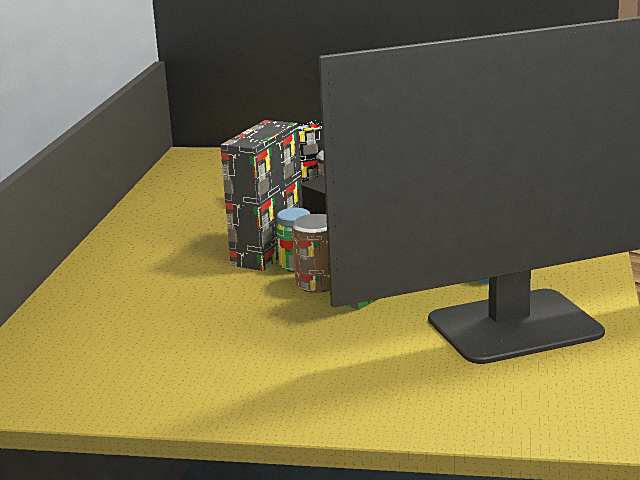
> Depth-wise, which is further back, the monitor at [483, 175] or the box at [259, 189]? Use a full sentence.
Of the monitor at [483, 175] and the box at [259, 189], the one farther from the camera is the box.
> Find the real distance, not the image one, between the can at [311, 253] and the monitor at [483, 175]. Give it in cm. Use a full sentence.
The can at [311, 253] and the monitor at [483, 175] are 35cm apart.
> How much distance separates the camera from the can at [311, 253], in cm? Use a full sentence.
In this image, the depth of the can at [311, 253] is roughly 175cm.
> Which is further off, pixel [422, 348] or pixel [167, 65]? Use a full sentence.
When pixel [422, 348] and pixel [167, 65] are compared by camera distance, the farther is pixel [167, 65].
> If you measured from the camera, how much farther would pixel [279, 131] be than pixel [432, 258], in cm? Use a full sentence.
In this image, pixel [279, 131] is behind pixel [432, 258] by roughly 32cm.
> Determine whether pixel [62, 23] or pixel [635, 268] is closer to the camera. Use a full sentence.
When pixel [62, 23] and pixel [635, 268] are compared by distance to the camera, the closer is pixel [635, 268].
> Judging from the image, how far is the box at [259, 189] from pixel [432, 258], in cm? Use a full sentence.
The vector from the box at [259, 189] to pixel [432, 258] has a length of 39cm.
> What is the distance between the camera and pixel [185, 305], in cm? Use a full sentence.
The camera sees pixel [185, 305] at a depth of 176cm.
